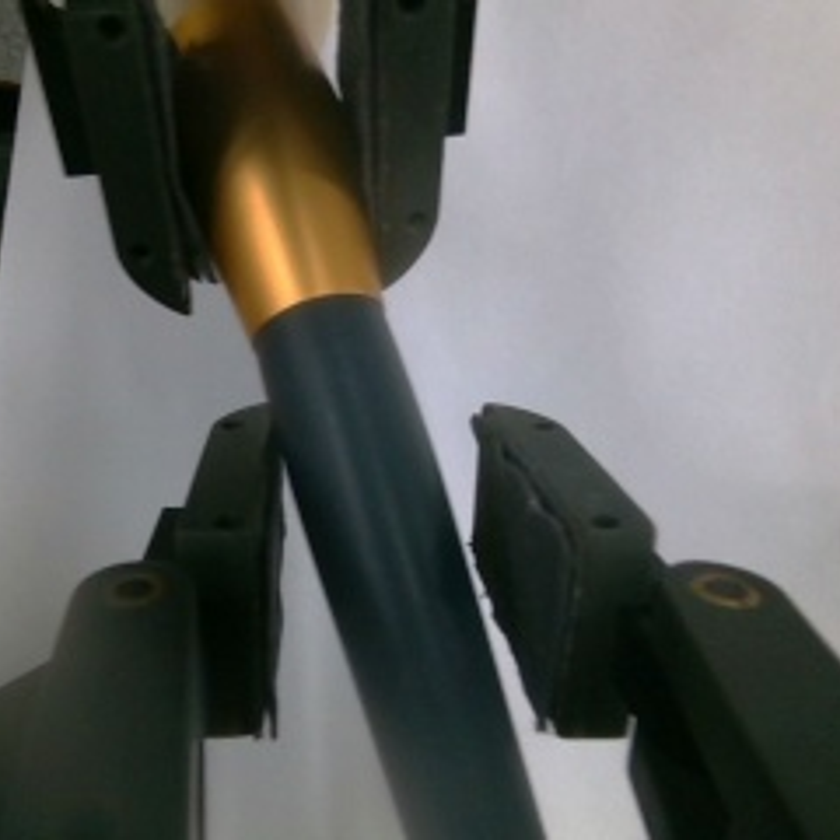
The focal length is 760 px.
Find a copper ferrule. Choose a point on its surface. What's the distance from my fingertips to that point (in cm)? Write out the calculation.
Where the fingertips would meet: at (373, 462), depth ≈ 11.2 cm
Copper ferrule: at (267, 138), depth ≈ 9.4 cm
Forward = object depth − fingertip depth = 9.4 − 11.2 = -1.8 cm
Right of the fingertips ≈ -1.4 cm
Down from the fingertips ≈ -4.1 cm
Distance = √(forward² + right² + down²) = √((-1.8)² + (-1.4)² + (-4.1)²) = 4.7 cm
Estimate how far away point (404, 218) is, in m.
0.100
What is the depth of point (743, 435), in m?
0.177
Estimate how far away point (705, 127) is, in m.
0.192
